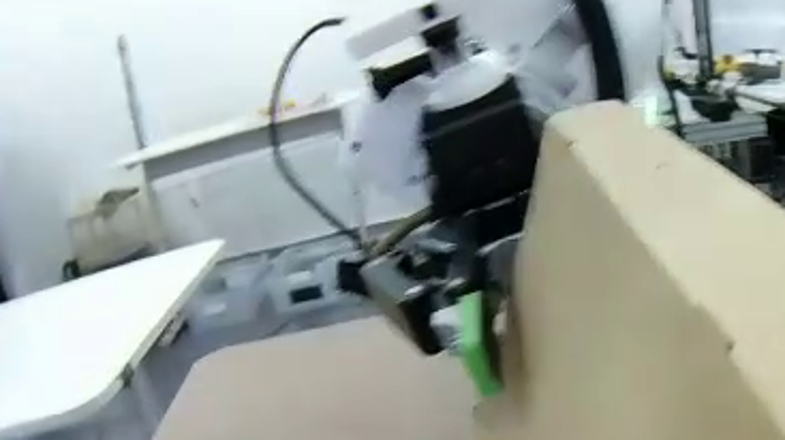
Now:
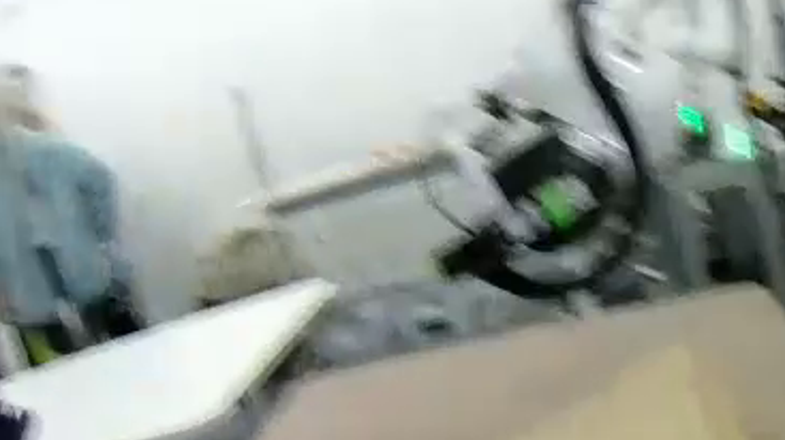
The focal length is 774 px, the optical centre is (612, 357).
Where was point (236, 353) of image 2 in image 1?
[128, 319]
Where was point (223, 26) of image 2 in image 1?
out of view
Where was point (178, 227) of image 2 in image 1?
[48, 186]
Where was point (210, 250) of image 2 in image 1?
[81, 211]
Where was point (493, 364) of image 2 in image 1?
hidden
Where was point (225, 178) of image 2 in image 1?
[99, 134]
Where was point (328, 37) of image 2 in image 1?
out of view
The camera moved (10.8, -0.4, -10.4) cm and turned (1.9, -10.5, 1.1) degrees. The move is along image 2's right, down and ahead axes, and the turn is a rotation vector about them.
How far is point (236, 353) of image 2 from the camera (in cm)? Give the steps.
Match in image 1: (128, 319)
Lens distortion: too large to triangulate
Depth by eye ≈ 110.0 cm
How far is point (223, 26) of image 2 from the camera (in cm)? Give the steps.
Match in image 1: out of view, so can't triangulate
Depth by eye ≈ 353.0 cm
